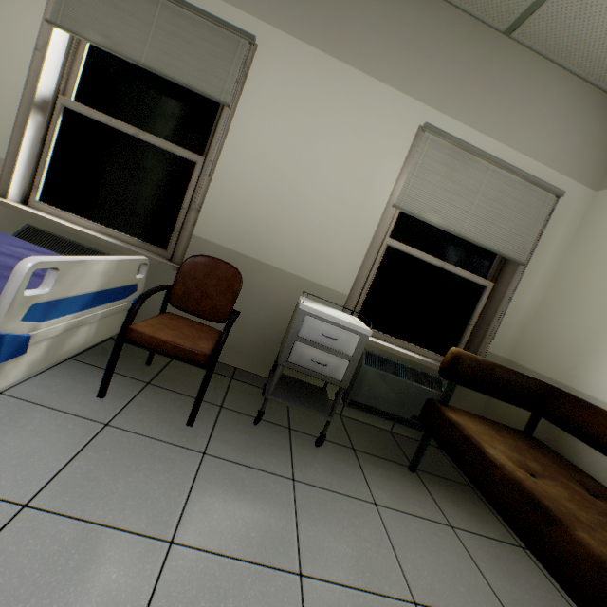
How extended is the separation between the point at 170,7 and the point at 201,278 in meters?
1.87

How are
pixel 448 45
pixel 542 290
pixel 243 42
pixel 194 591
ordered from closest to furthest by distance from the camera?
pixel 194 591
pixel 243 42
pixel 448 45
pixel 542 290

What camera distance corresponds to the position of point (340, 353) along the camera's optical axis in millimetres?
1950

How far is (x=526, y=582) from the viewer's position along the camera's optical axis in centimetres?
158

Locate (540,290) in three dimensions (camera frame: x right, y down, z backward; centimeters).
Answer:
(210, -11, -269)

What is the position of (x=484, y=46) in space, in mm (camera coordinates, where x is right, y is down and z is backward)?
(1392, -1976, -2338)

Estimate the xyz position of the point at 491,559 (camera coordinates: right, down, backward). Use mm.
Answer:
(1026, 1392, -1653)

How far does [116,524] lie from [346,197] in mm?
2341

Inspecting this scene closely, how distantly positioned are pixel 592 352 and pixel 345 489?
199 centimetres

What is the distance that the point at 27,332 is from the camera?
105 centimetres

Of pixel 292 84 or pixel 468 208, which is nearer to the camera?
pixel 292 84

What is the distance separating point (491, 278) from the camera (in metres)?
2.80

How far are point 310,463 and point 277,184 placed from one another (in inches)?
78.1

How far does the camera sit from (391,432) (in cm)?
274

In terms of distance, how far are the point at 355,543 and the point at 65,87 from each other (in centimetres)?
350

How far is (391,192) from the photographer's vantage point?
2443 mm

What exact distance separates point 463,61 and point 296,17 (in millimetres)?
1308

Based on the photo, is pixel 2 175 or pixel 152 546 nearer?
pixel 152 546

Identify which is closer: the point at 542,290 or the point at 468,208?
the point at 468,208

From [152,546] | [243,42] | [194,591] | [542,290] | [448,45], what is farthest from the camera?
[542,290]

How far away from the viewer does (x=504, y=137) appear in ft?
8.07

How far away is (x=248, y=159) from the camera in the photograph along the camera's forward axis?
231cm

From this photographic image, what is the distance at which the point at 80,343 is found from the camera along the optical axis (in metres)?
1.43
